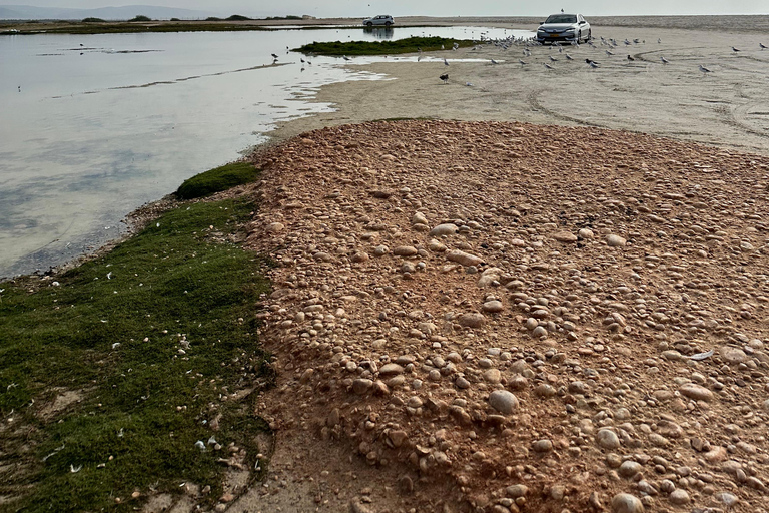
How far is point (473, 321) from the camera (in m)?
5.43
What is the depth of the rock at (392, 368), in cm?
478.5
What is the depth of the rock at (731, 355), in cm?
483.2
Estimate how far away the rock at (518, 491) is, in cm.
365.4
